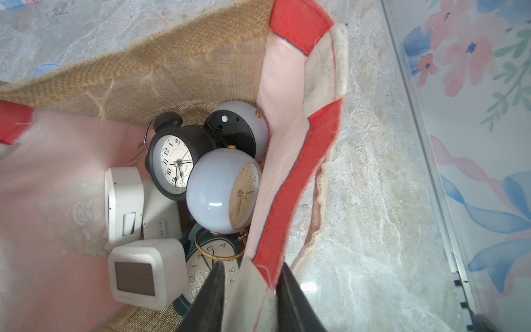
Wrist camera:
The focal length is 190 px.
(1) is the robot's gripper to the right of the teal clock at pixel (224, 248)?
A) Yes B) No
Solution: A)
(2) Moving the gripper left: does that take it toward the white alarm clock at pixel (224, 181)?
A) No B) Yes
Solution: B)
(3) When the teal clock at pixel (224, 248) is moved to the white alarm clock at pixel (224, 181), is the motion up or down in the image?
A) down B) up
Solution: B)
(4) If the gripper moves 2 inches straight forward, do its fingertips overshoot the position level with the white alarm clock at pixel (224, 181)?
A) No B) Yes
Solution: A)
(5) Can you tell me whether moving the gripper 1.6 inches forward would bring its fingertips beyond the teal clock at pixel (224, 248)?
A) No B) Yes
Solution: A)
